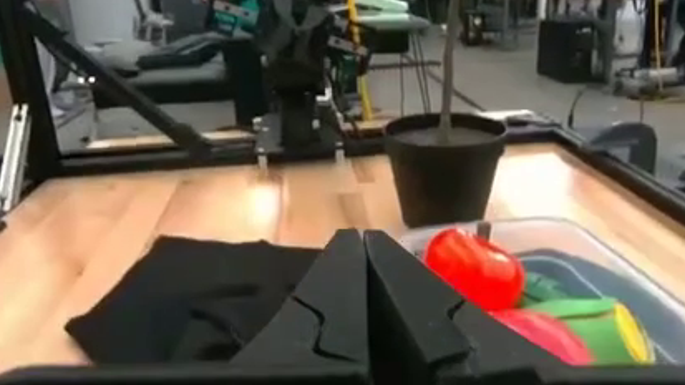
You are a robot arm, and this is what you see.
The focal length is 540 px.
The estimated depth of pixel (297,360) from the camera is 5.9 cm.
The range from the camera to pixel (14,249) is 54.0 cm.
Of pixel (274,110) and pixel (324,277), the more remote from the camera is pixel (274,110).
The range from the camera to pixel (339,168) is 72.3 cm.
